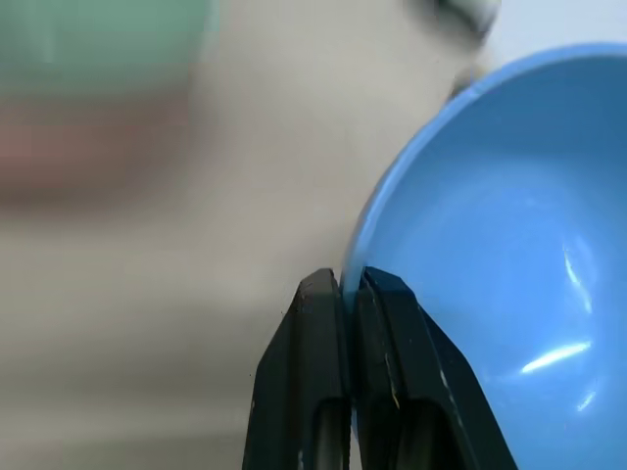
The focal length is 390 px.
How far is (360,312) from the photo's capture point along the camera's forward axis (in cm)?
7.3

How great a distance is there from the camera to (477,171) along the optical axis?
11.7cm

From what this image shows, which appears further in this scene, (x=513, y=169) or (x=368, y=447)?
(x=513, y=169)

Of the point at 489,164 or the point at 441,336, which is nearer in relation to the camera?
the point at 441,336

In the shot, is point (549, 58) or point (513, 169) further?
point (513, 169)

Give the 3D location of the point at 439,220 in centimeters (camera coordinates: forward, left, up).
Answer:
(11.8, -4.0, 0.4)

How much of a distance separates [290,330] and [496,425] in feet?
0.118

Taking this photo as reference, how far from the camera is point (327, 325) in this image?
0.223 ft

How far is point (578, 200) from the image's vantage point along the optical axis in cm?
12.9

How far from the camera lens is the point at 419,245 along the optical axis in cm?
11.7

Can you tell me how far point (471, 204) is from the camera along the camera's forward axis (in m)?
0.120

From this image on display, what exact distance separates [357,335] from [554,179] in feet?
0.315

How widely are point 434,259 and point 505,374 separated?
0.165 feet

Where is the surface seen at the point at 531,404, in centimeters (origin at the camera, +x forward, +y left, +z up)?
(13.1, -7.6, -5.8)

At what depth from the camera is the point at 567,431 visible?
13.0 centimetres

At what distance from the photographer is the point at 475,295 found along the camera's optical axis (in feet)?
0.405

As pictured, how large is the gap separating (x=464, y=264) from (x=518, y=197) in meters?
0.029

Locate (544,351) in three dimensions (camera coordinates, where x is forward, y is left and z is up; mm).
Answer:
(131, -81, -40)

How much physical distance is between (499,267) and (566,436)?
0.208 feet

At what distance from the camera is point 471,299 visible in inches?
4.86

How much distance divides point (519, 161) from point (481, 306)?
0.048 meters
